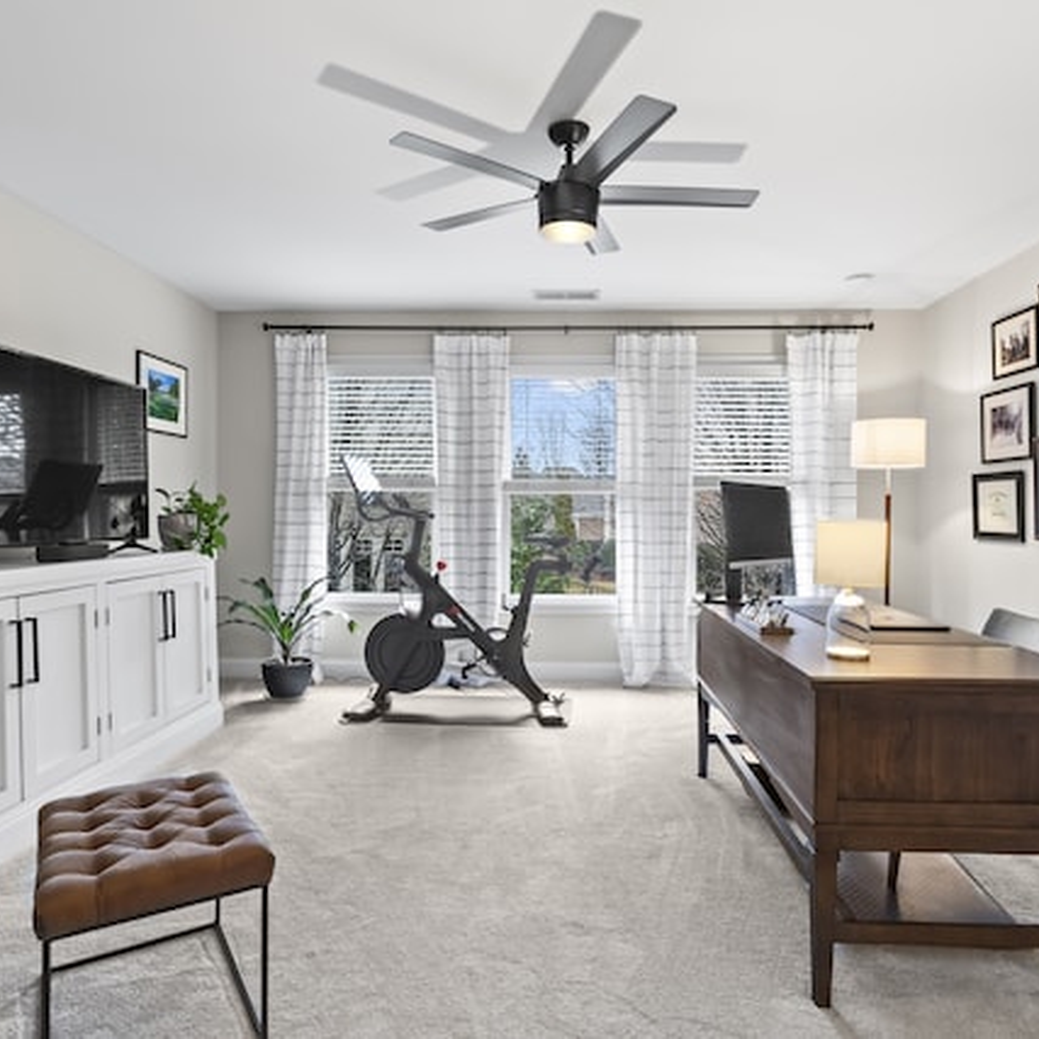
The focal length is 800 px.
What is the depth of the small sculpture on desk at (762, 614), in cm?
256.5
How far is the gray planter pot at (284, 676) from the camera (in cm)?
477.0
